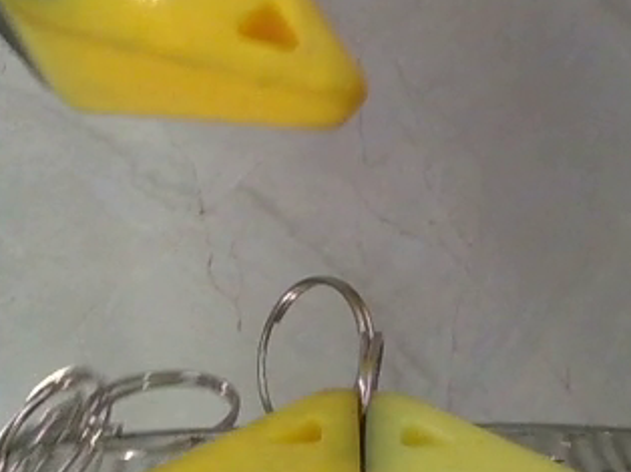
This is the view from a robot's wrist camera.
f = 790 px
- How far is the spot at pixel (352, 183) away from the keys at (91, 426), in cm? Number only.
= 12.8
- how far away is the keys at (91, 426) from the camera in this shot
Measure in cm. Number only.
= 27.5
- If I'm looking through this camera, how far away is the spot at pixel (352, 183), in cm? Number only.
= 31.3
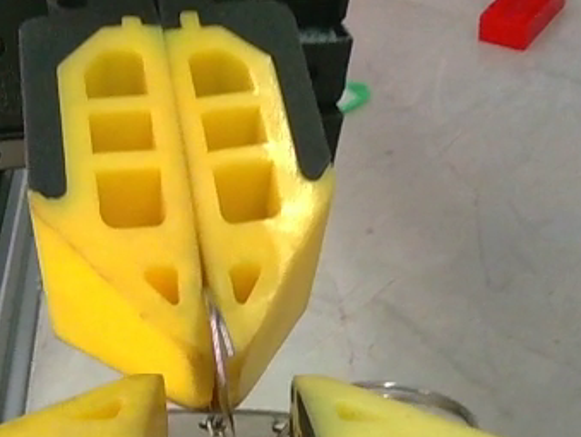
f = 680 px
- How far is the spot at pixel (21, 391) away from the spot at pixel (278, 62), in cm? Number only.
= 25.1
- how far away is the spot at pixel (161, 340) from the camera in this shot
Measure in cm. Number only.
= 9.7
- If I'm looking through this camera, how far away is the spot at pixel (268, 379), in cm? Number only.
= 30.1
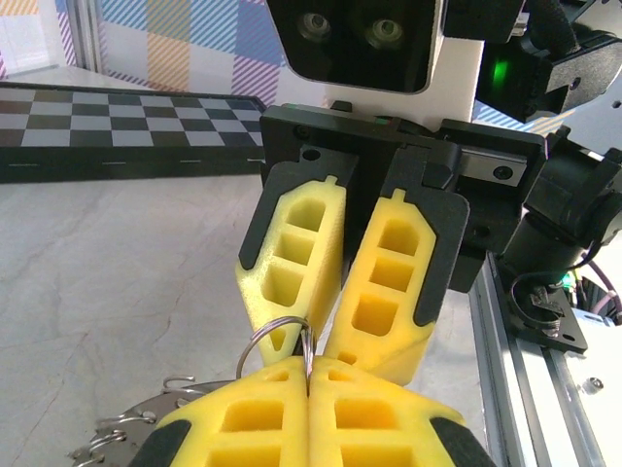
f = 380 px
- How far is the spot at pixel (318, 51) away from the spot at pixel (94, 94), in cm? Number only.
= 49.9
- how far away is the spot at pixel (94, 94) from the camera in this shot
Measure in cm. Number only.
= 49.4
- If I'm looking through this camera, how far away is the spot at pixel (318, 51), in cm? Number only.
= 10.2
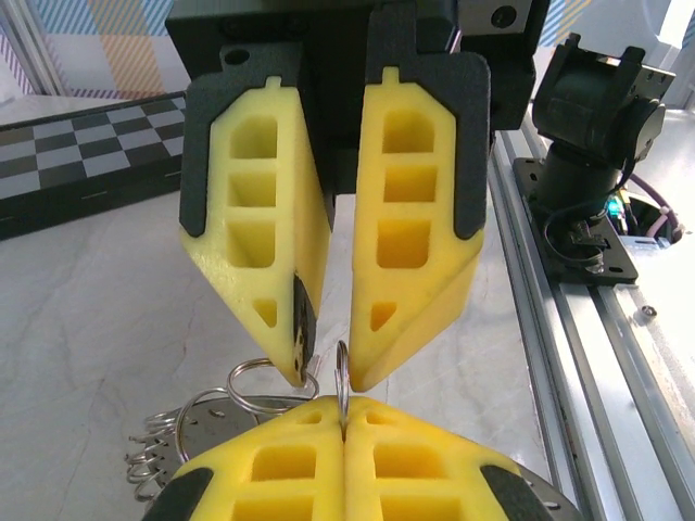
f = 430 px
- How far is the spot at pixel (222, 52) away from the spot at pixel (376, 266), in cm? Number only.
= 6.5
- how far away is the spot at pixel (80, 136) from the camera in this shot
Measure in cm. Number only.
= 46.8
- If I'm looking through this camera, how far away is the spot at pixel (376, 266), in cm? Number only.
= 8.4
